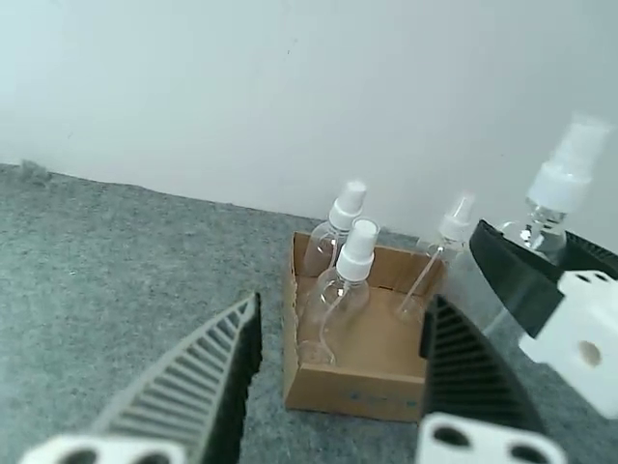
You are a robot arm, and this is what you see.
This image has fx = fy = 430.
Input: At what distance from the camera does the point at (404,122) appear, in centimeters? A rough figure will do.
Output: About 48 centimeters
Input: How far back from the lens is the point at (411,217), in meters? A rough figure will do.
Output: About 0.56 meters
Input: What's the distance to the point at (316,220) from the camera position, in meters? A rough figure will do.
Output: About 0.54 meters
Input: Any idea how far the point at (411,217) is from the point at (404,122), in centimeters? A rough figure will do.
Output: About 13 centimeters
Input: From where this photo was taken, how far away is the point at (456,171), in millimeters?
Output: About 521 millimeters
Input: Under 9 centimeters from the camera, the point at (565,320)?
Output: No
